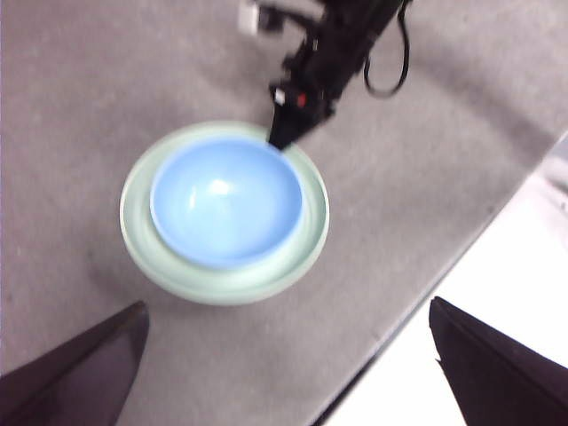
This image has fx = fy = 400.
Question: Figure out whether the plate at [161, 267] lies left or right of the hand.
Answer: Left, no doubt.

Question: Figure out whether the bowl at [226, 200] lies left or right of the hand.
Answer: Left, no doubt.

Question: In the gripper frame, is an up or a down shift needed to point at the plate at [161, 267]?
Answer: It's down.

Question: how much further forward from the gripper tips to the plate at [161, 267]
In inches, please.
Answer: About 9 in along the axis.

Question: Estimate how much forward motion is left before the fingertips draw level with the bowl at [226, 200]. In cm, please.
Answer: Approximately 30 cm.

